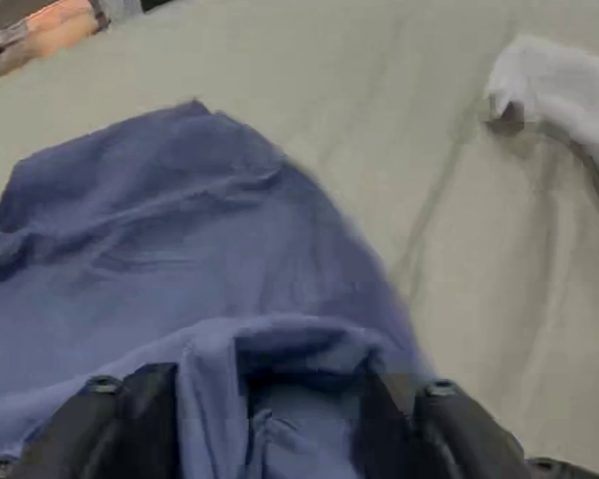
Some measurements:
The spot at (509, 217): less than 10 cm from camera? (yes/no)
no
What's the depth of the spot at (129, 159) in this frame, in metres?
0.240
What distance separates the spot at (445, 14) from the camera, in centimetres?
39.7
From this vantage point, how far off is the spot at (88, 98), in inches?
17.0
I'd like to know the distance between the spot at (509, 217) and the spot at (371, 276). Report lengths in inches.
3.3
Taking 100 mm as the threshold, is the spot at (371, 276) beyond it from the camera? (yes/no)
yes
